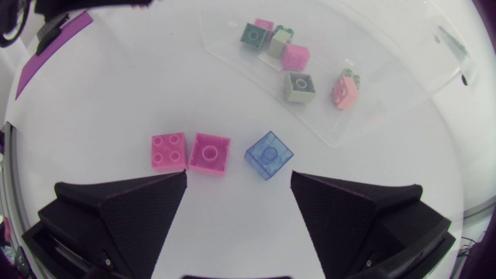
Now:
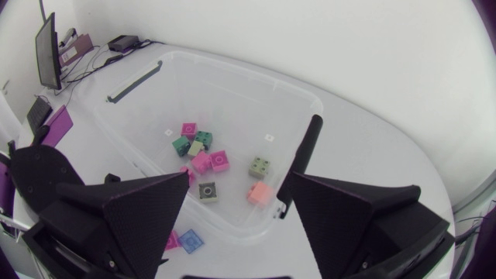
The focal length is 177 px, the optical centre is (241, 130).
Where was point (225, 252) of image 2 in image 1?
hidden
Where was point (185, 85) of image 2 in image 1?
out of view
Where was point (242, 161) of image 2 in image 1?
[327, 71]
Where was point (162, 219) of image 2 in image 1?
on the gripper
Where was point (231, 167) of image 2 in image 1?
[317, 72]
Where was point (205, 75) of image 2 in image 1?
out of view
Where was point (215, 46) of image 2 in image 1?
out of view
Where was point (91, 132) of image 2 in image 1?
[118, 22]
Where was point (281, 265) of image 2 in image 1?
hidden
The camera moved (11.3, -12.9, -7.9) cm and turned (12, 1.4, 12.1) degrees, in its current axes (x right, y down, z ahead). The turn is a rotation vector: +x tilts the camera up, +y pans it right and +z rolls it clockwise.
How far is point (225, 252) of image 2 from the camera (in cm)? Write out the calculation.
Match in image 1: hidden, so can't triangulate
Depth by eye: about 23.6 cm
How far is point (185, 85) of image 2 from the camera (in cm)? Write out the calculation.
Match in image 1: out of view, so can't triangulate
Depth by eye: about 31.9 cm
